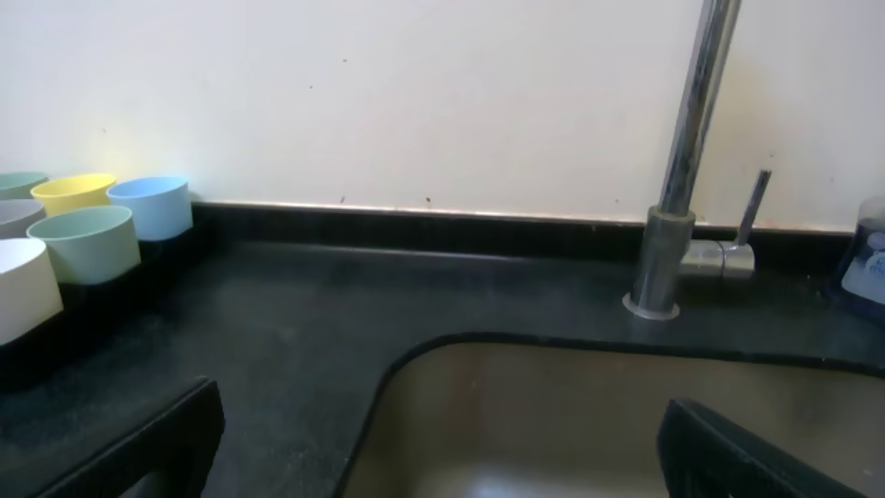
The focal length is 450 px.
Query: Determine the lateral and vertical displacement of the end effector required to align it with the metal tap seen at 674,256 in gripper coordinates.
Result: The gripper should go 19.0 cm right and 10.5 cm down.
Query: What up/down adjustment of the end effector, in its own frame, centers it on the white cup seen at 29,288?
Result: You'd move 10.3 cm down.
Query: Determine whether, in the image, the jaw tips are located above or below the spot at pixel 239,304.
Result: The jaw tips appear below the spot at pixel 239,304 in the image.
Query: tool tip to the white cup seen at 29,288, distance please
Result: 38.3 cm from the fingertips.
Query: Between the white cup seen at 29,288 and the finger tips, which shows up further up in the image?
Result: The white cup seen at 29,288 is further up in the image.
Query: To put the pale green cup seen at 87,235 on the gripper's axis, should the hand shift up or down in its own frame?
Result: Shift down.
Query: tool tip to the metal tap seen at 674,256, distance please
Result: 34.3 cm from the fingertips.
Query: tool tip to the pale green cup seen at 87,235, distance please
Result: 40.6 cm from the fingertips.
